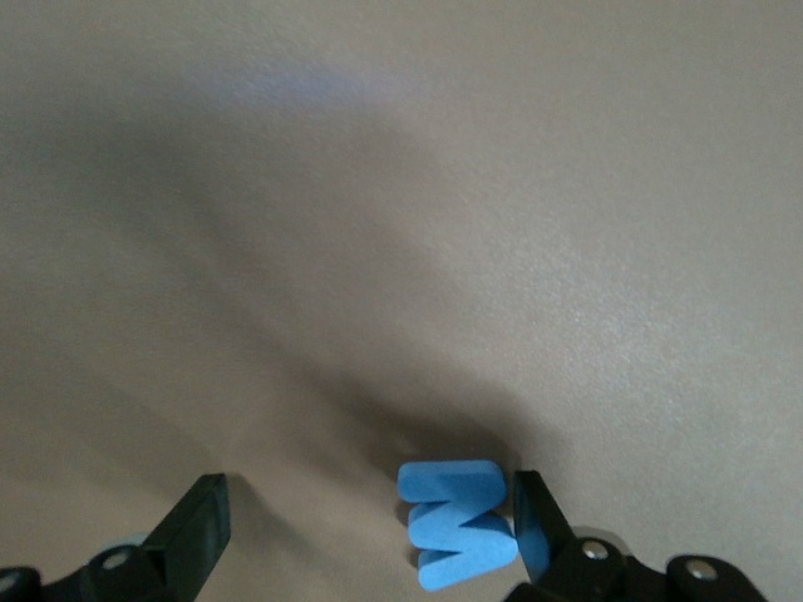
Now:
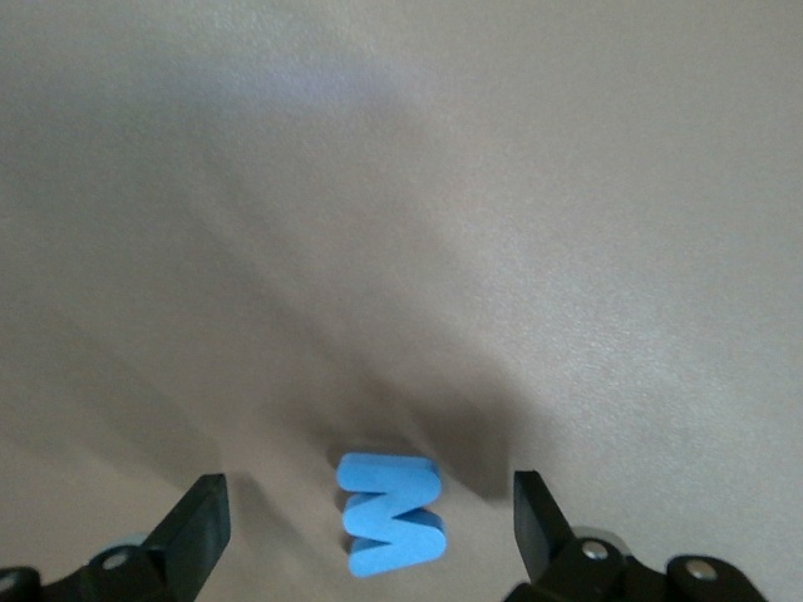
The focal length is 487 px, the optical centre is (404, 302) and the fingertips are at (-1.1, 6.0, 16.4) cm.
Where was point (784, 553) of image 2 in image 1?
out of view
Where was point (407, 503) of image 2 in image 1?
[472, 509]
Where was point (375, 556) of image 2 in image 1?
[445, 567]
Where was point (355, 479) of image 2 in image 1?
[417, 489]
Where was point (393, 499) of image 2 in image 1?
[458, 506]
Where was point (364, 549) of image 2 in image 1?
[433, 562]
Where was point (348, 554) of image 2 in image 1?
[416, 568]
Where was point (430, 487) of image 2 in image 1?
[495, 490]
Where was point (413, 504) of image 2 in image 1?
[479, 510]
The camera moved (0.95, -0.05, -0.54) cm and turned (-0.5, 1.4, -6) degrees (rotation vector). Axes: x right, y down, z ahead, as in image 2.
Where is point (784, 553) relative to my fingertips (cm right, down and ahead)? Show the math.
Same point in image 1: out of view, so can't triangulate
Depth by eye ≈ 15.8 cm
Right of the camera ≈ 12.5 cm
Down from the camera ≈ 8.2 cm
Offset = (right, down, depth) - fingertips = (12.5, 8.2, 15.8) - (-1.1, 6.0, 16.4) = (13.6, 2.2, -0.6) cm
If I closed now, would that point be between the fingertips? no
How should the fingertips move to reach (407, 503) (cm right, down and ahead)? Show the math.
Same point in image 1: (472, 509)
Lens distortion: small
With the camera's turn undone = (472, 509) rotated by (0.5, -1.4, 6) degrees = (438, 509)
Parallax in x = 438 - 407 = 31 px
Pixels from centre = 438 - 404 = 34 px
Depth = (focal length × move right - pixels from centre × move ahead) / parallax = (487 × 0.95 - 34 × (-0.54)) / 31 = (462.65 - (-18.36)) / 31 = 481.01 / 31 = 15.5 cm
Right of the camera = (x - centre x) × depth / focal length = (407 - 404) × 15.5 / 487 = 0.1 cm
Down from the camera = (y - centre y) × depth / focal length = (503 - 302) × 15.5 / 487 = 6.4 cm
Offset = (right, down, depth) - fingertips = (0.1, 6.4, 15.5) - (-1.1, 6.0, 16.4) = (1.2, 0.4, -0.9) cm
If I closed now, would that point be between the fingertips? yes
